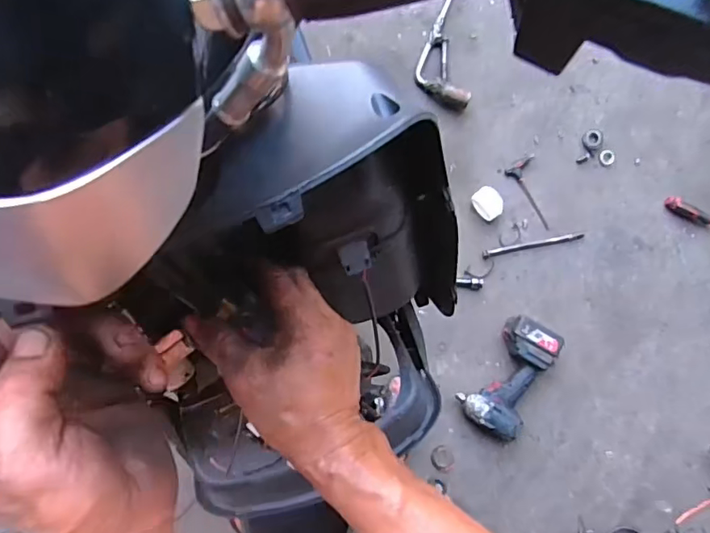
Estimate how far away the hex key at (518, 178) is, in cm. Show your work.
Endpoints: (530, 154), (546, 230)
Real size ~ 17.3 cm
Size in pixels = sqrt((546 - 530)**2 + (230 - 154)**2) = 78 px
Focal length ~ 540 px
Distance = focal length * real size / size in pixels = 540 * 17.3 / 78 = 119.8 cm
